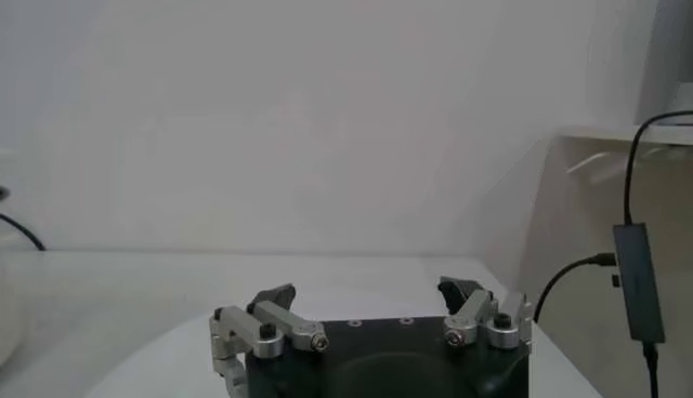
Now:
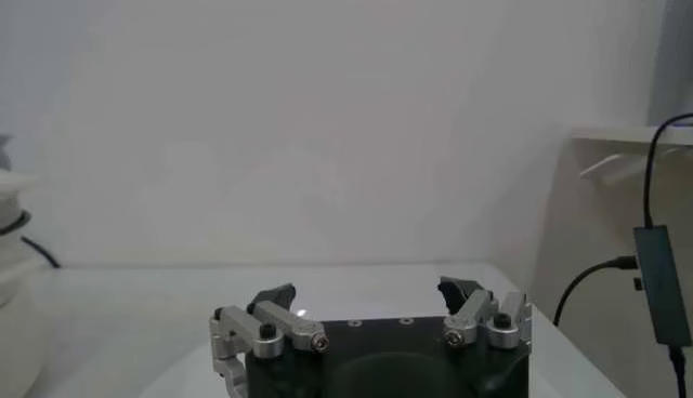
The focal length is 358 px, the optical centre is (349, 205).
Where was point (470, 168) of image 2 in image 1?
[458, 162]
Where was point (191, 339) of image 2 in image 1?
[171, 322]
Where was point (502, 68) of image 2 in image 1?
[493, 63]
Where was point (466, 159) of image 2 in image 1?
[454, 153]
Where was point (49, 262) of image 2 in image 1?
[34, 244]
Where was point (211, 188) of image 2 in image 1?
[199, 174]
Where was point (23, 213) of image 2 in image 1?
[1, 188]
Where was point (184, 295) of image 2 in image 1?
[168, 280]
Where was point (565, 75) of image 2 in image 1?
[555, 72]
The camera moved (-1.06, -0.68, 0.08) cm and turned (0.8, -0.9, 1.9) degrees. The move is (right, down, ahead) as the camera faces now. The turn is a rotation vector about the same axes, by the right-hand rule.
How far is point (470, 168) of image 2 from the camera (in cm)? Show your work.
Same point in image 1: (458, 162)
Lens distortion: small
Without the rotation = (458, 162) rotated by (-0.8, 0.9, -1.9) degrees = (463, 163)
Disparity in x = 463 - 470 = -7 px, too small to triangulate
Depth ~ 54.2 cm
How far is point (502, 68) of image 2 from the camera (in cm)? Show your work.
Same point in image 1: (493, 63)
Lens distortion: small
Without the rotation = (493, 63) rotated by (-0.8, 0.9, -1.9) degrees = (494, 63)
Disparity in x = 494 - 502 = -8 px, too small to triangulate
Depth ~ 50.2 cm
